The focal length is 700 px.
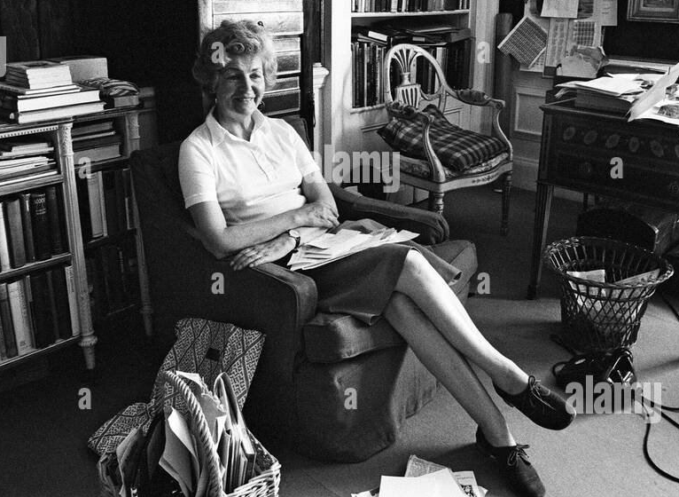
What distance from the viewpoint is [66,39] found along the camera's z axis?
2.60 metres

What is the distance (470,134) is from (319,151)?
0.80 m

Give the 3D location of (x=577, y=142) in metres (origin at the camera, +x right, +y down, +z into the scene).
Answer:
(0.96, -0.43, 2.82)

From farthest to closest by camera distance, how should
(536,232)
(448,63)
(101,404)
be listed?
(448,63) → (536,232) → (101,404)

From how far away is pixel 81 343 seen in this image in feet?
8.09

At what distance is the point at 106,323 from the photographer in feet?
9.10

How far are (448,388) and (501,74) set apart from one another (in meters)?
3.00

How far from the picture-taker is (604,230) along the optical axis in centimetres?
314

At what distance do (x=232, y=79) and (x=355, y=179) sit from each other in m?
1.58

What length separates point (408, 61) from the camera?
391cm

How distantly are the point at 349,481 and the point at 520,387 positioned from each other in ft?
1.79

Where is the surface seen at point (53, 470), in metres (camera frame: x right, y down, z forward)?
(-0.81, 0.63, 2.06)

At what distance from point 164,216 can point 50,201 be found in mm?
410

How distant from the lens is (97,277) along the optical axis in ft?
8.69

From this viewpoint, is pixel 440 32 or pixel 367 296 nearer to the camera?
pixel 367 296

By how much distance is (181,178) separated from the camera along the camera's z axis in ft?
6.95

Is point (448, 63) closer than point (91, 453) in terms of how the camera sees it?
No

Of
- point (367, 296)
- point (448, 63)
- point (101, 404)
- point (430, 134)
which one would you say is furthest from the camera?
point (448, 63)

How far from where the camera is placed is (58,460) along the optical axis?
2109mm

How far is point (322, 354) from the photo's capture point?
1.94 metres

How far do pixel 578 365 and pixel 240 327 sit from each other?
118 centimetres

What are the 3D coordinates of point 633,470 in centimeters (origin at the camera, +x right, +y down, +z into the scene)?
(85, 64, 205)
